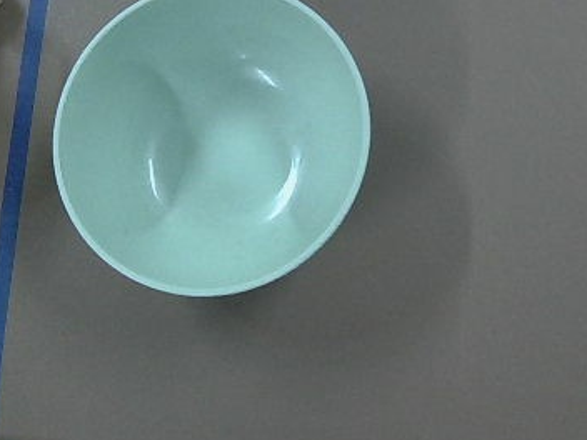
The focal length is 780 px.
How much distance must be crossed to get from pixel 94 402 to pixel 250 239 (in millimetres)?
107

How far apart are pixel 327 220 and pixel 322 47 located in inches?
2.89

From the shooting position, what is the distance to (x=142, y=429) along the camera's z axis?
36.4cm

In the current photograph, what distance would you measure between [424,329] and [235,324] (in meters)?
0.086

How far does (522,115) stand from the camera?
357mm

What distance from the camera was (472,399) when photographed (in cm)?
34.5

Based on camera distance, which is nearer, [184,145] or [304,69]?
[304,69]

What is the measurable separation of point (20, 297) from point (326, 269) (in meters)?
0.149

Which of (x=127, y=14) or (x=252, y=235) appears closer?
(x=127, y=14)

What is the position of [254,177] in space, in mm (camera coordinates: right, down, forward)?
(-18, -20, 364)

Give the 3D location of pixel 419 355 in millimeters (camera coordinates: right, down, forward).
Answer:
(56, 60, 351)

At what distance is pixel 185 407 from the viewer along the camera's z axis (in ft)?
1.189

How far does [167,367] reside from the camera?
366mm

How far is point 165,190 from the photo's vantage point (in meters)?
0.366

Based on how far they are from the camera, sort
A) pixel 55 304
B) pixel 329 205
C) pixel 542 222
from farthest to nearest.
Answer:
1. pixel 55 304
2. pixel 542 222
3. pixel 329 205

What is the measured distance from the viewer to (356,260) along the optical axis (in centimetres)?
36.0

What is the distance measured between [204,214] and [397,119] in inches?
4.00

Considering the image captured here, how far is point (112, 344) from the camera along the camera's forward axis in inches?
14.61

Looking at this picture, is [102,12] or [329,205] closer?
[329,205]

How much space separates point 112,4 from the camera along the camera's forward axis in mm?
394

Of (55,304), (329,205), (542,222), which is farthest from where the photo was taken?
(55,304)

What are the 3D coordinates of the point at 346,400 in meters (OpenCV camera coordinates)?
(0.023, 0.080, 0.353)

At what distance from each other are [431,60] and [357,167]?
0.090m
